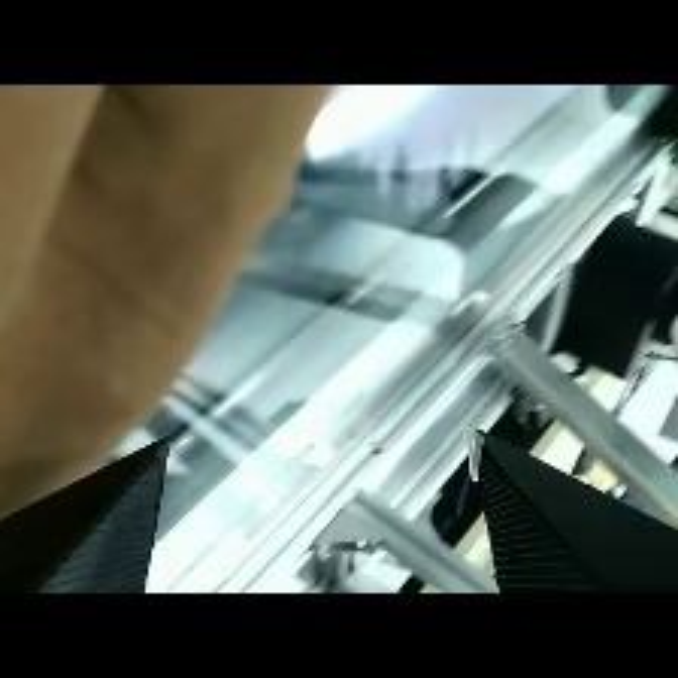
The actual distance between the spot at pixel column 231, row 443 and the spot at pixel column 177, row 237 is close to 7 inches.
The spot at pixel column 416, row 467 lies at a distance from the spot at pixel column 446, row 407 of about 3 inches.
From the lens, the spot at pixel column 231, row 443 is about 14 inches away.
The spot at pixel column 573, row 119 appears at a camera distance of 21 inches.
